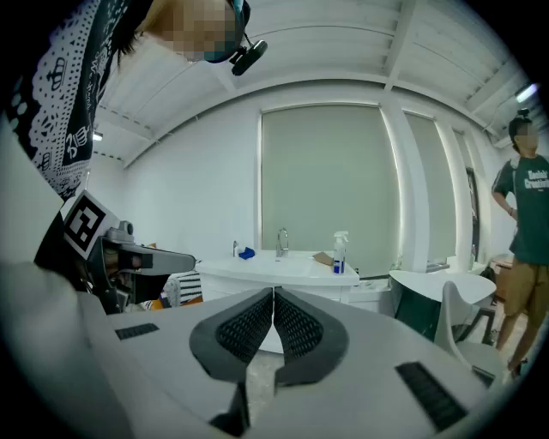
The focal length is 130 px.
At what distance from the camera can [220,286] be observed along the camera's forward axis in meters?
0.780

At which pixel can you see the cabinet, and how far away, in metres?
(319, 291), 0.630 metres

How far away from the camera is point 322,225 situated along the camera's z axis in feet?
4.129

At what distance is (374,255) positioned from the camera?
1131 mm

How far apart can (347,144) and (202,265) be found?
180.8 centimetres

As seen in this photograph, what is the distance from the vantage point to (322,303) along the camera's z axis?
8.0 cm

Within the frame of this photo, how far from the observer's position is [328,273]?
27.67 inches

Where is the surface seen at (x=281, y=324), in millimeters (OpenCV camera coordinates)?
(6, 83, 89)

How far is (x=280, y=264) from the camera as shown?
3.179 ft

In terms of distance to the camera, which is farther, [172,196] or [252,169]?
[172,196]

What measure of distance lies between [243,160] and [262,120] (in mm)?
719

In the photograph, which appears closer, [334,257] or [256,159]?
[334,257]

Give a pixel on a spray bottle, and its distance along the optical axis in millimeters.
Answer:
(340,251), 646 millimeters

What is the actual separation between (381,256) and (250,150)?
1.804 metres

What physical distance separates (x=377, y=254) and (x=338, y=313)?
1514mm

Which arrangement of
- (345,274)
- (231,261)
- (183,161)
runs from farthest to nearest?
1. (183,161)
2. (231,261)
3. (345,274)

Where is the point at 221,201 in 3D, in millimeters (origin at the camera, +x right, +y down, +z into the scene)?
(-563, -229, 1321)

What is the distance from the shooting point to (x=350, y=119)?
1.167 meters

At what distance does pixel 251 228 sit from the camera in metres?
1.235
